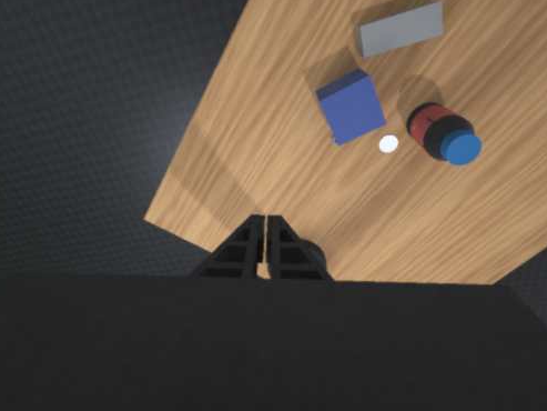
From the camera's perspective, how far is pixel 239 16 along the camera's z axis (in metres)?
0.85

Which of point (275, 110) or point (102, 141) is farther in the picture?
point (102, 141)

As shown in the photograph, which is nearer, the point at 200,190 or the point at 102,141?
the point at 200,190

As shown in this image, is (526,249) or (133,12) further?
(133,12)

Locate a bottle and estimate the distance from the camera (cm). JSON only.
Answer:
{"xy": [444, 133], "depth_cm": 28.7}

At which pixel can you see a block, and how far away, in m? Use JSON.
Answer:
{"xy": [351, 106], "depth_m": 0.300}

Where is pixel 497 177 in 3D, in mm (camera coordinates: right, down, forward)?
(283, -36, 386)

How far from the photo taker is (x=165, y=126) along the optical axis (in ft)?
3.35

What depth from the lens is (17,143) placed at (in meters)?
1.08

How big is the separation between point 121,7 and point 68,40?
200mm

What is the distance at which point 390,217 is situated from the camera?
42.4 cm

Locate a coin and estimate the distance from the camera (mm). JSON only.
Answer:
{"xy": [388, 143], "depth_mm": 368}

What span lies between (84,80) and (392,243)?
40.24 inches

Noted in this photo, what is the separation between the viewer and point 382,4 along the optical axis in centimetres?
29.9

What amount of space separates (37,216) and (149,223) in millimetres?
462

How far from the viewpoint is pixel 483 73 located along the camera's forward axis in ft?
1.07

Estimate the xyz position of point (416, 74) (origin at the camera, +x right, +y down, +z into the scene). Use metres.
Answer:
(0.154, -0.140, 0.330)

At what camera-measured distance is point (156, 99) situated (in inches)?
38.43

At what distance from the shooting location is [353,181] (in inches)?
15.71

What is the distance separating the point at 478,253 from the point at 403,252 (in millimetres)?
109
